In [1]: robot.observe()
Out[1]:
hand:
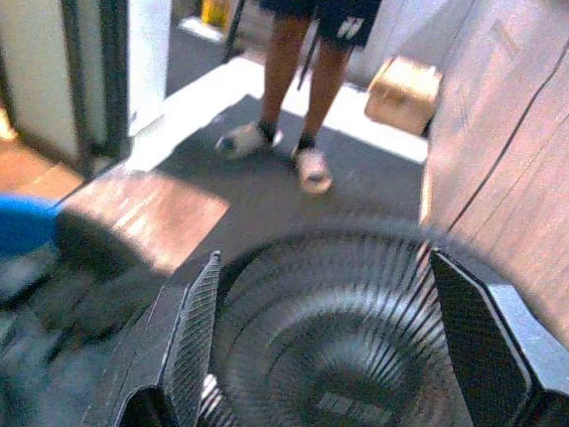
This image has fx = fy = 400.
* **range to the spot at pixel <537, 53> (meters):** 0.909
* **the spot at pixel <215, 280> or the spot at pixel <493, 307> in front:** spot at pixel <493, 307>
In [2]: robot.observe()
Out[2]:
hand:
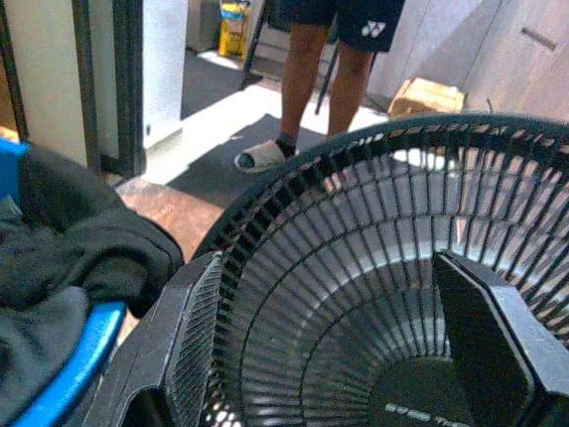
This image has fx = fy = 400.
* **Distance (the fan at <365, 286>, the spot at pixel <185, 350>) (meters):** 0.149
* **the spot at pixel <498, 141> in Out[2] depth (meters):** 0.184
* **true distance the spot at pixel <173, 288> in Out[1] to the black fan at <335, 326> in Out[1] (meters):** 0.236
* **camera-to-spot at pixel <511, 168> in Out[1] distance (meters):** 0.825
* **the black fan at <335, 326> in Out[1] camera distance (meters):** 0.304
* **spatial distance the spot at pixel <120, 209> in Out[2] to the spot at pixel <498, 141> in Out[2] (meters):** 0.211
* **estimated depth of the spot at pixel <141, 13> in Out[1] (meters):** 1.030
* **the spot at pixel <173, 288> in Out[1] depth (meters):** 0.087
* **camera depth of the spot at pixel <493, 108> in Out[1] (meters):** 1.057
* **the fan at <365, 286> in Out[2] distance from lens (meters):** 0.213
